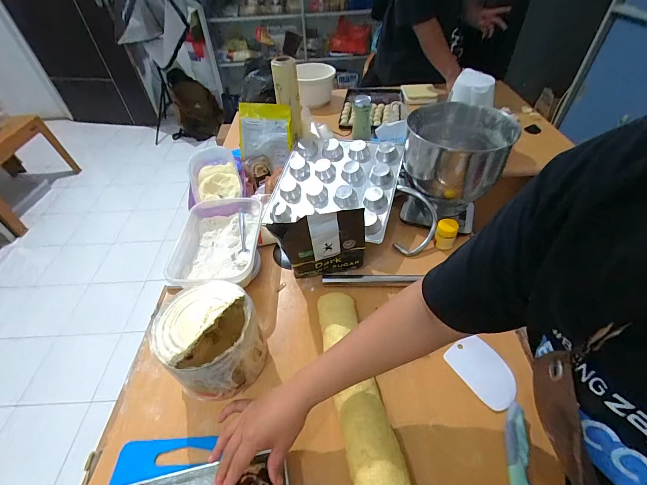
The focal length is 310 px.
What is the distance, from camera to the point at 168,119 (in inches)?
94.16

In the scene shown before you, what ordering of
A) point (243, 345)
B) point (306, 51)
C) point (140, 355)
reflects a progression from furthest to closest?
point (306, 51), point (140, 355), point (243, 345)

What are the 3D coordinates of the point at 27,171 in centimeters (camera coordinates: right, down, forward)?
(-193.9, -46.7, 206.4)

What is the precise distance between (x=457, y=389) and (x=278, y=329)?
32.7 centimetres

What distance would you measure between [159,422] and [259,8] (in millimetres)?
2316

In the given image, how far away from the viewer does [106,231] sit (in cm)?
182.7

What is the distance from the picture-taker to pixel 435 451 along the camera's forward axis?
18.35 inches

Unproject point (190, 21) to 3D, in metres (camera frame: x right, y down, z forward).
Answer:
(-0.800, -1.332, 1.900)

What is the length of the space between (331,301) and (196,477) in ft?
1.097

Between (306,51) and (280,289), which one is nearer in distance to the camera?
(280,289)

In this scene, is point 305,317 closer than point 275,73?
Yes

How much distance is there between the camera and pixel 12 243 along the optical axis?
1.730 metres

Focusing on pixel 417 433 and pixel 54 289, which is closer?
pixel 417 433

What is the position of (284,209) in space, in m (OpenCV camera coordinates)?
(-0.098, -0.082, 0.782)

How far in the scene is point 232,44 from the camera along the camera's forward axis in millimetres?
2244

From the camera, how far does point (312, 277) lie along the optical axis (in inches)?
26.73

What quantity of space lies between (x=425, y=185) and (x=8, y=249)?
2.173m

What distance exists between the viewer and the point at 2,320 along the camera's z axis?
4.615 feet

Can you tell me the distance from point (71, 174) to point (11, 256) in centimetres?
69.2

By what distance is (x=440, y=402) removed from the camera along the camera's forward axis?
505mm

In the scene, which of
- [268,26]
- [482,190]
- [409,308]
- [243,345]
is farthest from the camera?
[268,26]

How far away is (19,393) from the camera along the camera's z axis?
1205 mm

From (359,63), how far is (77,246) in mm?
2279
